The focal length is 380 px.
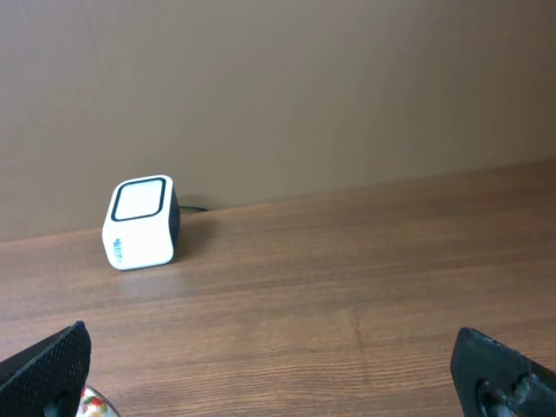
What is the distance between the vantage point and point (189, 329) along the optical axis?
14.95 inches

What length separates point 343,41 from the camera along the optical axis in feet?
1.762

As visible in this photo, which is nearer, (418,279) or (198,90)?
(418,279)

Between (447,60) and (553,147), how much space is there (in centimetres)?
24.4

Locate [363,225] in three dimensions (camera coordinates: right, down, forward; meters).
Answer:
(0.118, 0.023, 0.523)

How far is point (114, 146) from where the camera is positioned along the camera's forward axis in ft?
1.928

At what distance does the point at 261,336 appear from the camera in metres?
0.358

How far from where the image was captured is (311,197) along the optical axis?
632mm

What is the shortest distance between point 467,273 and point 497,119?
323 millimetres

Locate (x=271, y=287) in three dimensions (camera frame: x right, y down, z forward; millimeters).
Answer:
(-7, 90, 425)

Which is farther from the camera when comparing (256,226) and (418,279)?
(256,226)

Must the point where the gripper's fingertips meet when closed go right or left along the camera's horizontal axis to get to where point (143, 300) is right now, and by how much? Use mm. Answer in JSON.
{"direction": "left", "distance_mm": 156}

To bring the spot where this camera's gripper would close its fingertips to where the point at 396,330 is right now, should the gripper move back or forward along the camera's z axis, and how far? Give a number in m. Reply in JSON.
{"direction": "forward", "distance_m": 0.247}

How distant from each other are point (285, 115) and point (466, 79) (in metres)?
0.278

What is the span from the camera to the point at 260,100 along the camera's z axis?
56.8 cm

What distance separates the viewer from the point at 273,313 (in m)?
0.386

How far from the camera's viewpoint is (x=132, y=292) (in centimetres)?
45.4

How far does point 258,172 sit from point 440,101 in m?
0.303

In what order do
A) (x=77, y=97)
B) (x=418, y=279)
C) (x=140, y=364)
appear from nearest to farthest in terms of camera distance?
1. (x=140, y=364)
2. (x=418, y=279)
3. (x=77, y=97)

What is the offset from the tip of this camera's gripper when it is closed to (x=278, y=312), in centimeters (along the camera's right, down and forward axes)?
(0.2, 7.2, 29.1)

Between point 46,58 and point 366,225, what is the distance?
1.685ft

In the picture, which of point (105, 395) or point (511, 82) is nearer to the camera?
point (105, 395)

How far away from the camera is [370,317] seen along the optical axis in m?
0.361

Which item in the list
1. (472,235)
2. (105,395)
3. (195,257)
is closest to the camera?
(105,395)

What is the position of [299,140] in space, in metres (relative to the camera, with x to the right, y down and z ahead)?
(0.034, -0.107, 0.597)

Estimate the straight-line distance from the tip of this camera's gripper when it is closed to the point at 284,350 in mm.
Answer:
262

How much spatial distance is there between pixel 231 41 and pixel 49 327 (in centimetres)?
43.3
